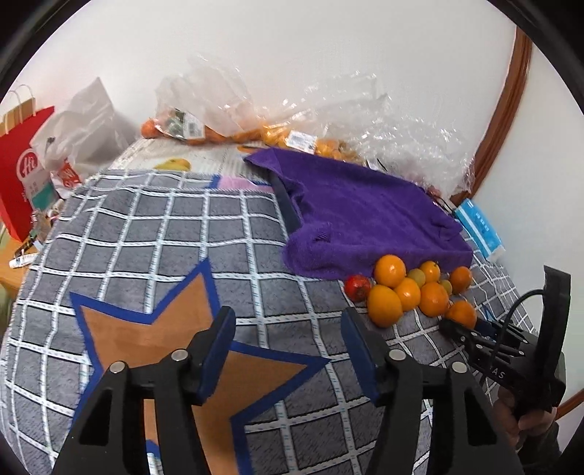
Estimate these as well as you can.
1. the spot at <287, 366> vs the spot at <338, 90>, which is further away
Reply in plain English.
The spot at <338, 90>, by depth.
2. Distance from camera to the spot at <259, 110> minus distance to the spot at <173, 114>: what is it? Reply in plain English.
12.1cm.
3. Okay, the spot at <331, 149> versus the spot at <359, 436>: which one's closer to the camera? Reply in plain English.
The spot at <359, 436> is in front.
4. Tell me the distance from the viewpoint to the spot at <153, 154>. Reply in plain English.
I'd say 28.3cm.
